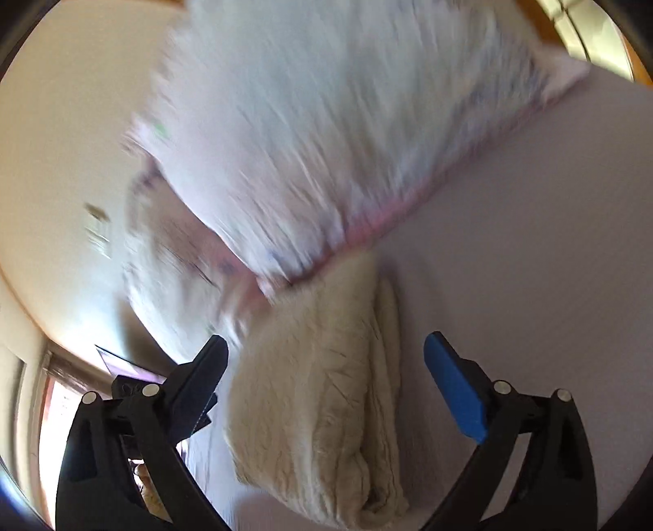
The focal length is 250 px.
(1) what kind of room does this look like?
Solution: a bedroom
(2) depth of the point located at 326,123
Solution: 15.2 cm
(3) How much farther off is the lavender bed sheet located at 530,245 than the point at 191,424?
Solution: 5.4 cm
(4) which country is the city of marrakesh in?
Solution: marrakesh is in morocco.
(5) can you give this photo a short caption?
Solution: gripper reaching toward a folded beige cloth
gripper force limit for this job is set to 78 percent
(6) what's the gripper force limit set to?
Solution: 78 percent
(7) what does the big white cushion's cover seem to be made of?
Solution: fluffy faux fur
